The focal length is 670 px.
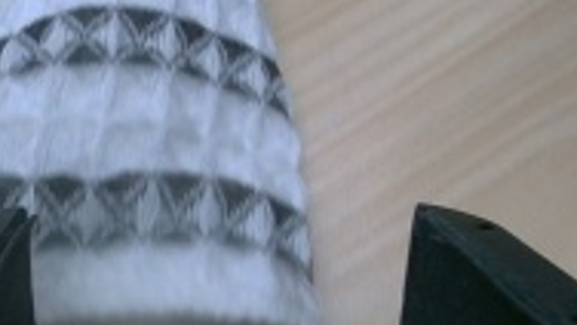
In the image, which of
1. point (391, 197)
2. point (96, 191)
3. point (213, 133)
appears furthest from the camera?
point (391, 197)

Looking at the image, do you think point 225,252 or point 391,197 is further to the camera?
point 391,197

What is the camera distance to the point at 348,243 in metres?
0.14

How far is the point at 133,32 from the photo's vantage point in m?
0.14

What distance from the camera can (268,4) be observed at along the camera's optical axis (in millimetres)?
172

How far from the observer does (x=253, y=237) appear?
11.6cm

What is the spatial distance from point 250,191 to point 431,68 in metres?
0.07

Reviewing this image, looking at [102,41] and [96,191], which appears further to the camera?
[102,41]

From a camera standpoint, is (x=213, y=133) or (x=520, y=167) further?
(x=520, y=167)

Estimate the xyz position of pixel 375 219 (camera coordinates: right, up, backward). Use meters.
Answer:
(0.017, -0.012, -0.145)

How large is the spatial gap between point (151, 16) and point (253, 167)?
0.139ft

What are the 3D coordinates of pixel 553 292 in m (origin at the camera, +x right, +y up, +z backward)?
(0.028, -0.014, -0.077)

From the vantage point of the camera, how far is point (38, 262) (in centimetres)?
9.8

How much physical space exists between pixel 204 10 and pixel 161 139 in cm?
3.7

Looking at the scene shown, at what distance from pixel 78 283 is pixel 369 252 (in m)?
0.07

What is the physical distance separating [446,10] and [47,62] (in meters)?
0.10

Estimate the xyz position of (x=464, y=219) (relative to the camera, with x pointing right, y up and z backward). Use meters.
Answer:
(0.022, -0.008, -0.093)

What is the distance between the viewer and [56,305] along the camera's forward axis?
9.5 cm

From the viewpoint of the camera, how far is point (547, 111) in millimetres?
168

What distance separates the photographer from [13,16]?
0.13 metres

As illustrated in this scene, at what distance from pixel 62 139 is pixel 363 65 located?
81 mm

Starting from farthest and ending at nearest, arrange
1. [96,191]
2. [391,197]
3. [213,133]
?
[391,197] > [213,133] > [96,191]

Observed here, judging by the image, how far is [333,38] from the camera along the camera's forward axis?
16.9 cm
